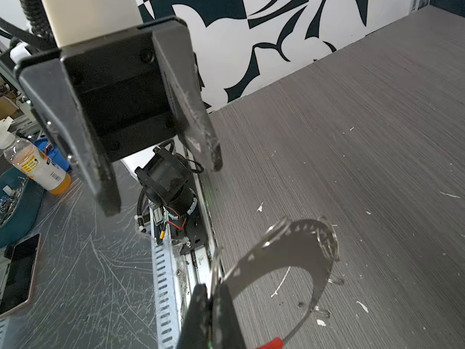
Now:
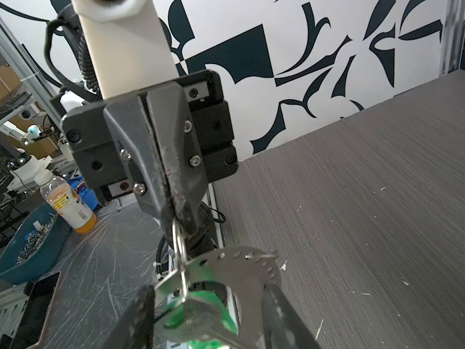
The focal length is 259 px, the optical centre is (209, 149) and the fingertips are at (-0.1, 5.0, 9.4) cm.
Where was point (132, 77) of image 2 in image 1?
[94, 22]
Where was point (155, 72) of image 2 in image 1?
[119, 16]
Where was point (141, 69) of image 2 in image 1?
[103, 13]
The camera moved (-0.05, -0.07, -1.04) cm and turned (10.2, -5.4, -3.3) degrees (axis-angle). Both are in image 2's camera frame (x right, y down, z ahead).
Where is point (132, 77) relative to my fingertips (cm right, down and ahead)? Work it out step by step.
Match in image 1: (94, 22)
Lens distortion: small
Corrected for the turn = (94, 22) rotated by (-10.2, 5.4, 3.3) degrees = (134, 73)
Shift in y = 73 - 77 = -4 px, too small to triangulate
Estimated depth: about 15.9 cm
Right of the camera: about -4.8 cm
Down from the camera: about -4.1 cm
From the fingertips = (right, down, depth) - fingertips = (-4.8, -4.1, 15.9) - (-0.1, 5.0, 9.4) = (-4.7, -9.1, 6.5) cm
Between the fingers? no
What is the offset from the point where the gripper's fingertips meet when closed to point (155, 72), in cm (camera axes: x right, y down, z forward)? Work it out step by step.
Match in image 1: (119, 16)
Lens distortion: small
Corrected for the turn = (119, 16) rotated by (-10.2, 5.4, 3.3) degrees = (157, 69)
Shift in y = 69 - 72 = -3 px, too small to triangulate
Estimated depth: about 16.3 cm
Right of the camera: about -3.4 cm
Down from the camera: about -4.5 cm
From the fingertips = (right, down, depth) - fingertips = (-3.4, -4.5, 16.3) - (-0.1, 5.0, 9.4) = (-3.3, -9.5, 6.9) cm
Between the fingers? no
